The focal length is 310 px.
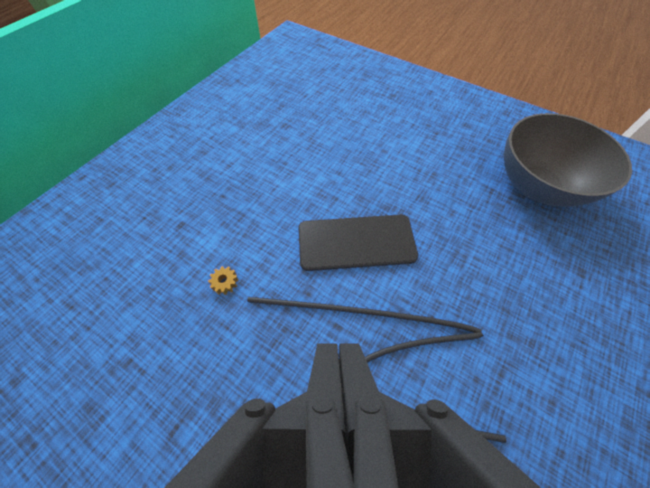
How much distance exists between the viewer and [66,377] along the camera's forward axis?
12.34 inches

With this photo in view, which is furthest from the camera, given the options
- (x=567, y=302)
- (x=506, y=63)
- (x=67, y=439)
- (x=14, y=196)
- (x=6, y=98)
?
(x=506, y=63)

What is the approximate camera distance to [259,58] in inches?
23.51

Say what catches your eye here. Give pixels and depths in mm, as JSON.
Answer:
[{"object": "gear", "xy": [226, 285], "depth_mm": 351}, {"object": "bowl", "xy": [564, 160], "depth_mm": 443}, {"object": "phone", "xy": [357, 242], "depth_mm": 382}]

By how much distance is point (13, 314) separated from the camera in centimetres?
34.6

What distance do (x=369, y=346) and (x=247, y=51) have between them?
1.971 ft

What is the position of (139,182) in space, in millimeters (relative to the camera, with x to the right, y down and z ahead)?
(-268, -89, 442)

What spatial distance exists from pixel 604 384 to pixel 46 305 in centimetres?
60.8

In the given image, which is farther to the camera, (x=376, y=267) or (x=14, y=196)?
(x=14, y=196)

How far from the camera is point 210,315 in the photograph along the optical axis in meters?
0.345

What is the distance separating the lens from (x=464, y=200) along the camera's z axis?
0.425 metres

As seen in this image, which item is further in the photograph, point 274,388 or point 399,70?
point 399,70

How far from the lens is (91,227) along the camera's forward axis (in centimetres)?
40.4

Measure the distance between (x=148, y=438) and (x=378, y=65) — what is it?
0.660m

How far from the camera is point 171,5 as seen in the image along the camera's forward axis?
0.549m

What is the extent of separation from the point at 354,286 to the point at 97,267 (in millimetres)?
316

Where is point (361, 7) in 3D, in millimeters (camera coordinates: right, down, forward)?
(273, -1763, 2282)

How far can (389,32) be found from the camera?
2105mm
